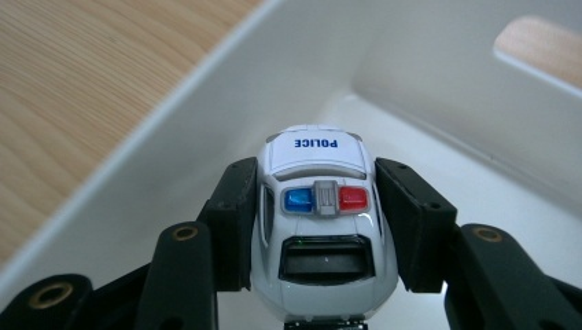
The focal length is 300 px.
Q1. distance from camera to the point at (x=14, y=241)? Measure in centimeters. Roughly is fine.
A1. Maybe 16 cm.

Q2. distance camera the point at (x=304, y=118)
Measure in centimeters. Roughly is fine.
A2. Close to 16 cm.

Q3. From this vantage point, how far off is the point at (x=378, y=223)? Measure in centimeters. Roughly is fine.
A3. Somewhere near 8 cm.

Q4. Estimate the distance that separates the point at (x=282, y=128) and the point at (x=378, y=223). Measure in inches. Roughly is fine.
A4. They're about 3 in apart.

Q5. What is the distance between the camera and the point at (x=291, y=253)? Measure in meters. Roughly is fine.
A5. Approximately 0.08 m.

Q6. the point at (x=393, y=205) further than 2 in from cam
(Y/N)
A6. Y

